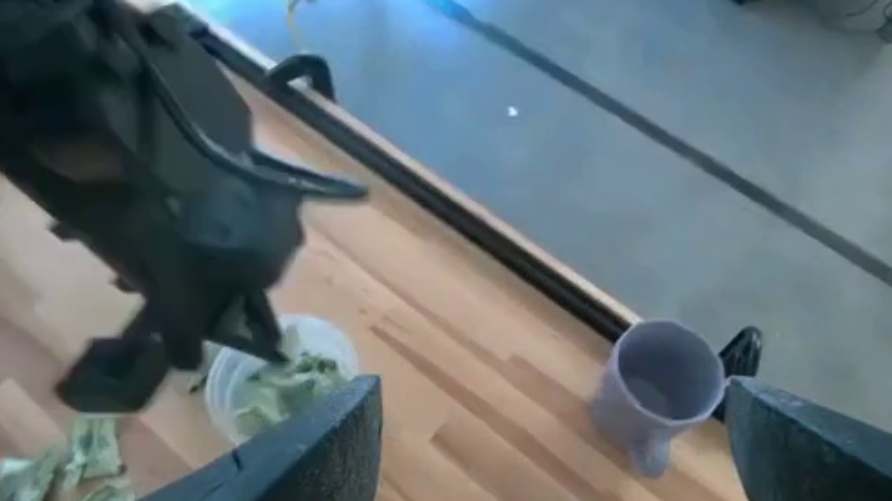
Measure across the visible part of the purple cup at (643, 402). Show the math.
Actual size ≈ 11.3 cm
Endpoints: (611, 442), (697, 336)
Apparent size = √((697 - 611)² + (442 - 336)²) = 136 px
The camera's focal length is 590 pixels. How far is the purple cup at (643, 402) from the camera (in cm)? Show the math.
Depth = focal length · actual size / apparent size = 590 · 11.3 / 136 = 49.0 cm
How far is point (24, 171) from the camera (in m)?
0.250
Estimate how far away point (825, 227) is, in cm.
187.1
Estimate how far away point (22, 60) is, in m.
0.212
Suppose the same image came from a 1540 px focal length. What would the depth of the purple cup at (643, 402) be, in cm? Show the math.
Depth = focal length · actual size / apparent size = 1540 · 11.3 / 136 = 128.0 cm
